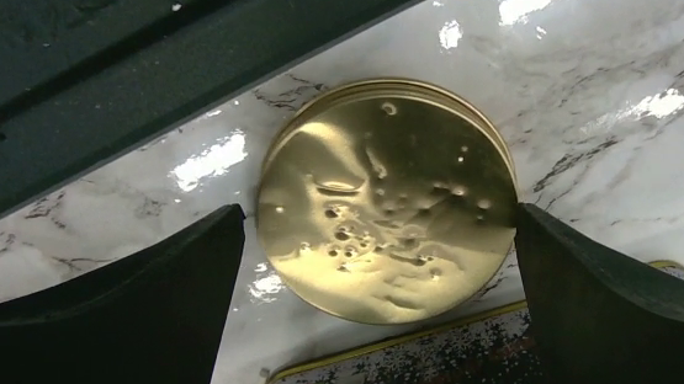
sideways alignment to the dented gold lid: Right by 3 mm
